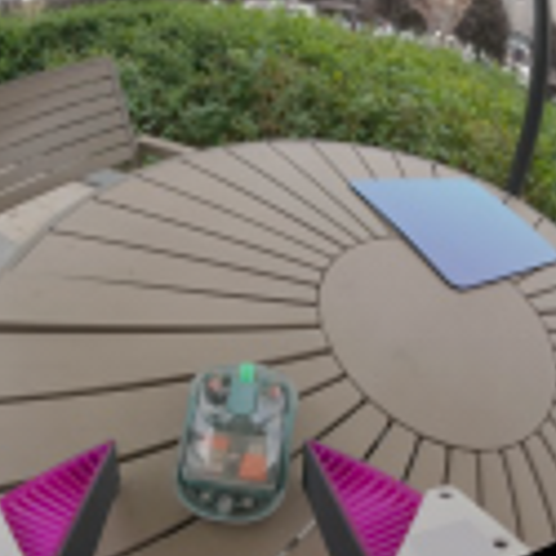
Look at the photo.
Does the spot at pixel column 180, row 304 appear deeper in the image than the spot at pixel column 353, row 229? no
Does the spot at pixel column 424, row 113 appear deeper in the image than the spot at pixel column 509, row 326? yes
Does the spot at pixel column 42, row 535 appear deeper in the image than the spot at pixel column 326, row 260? no
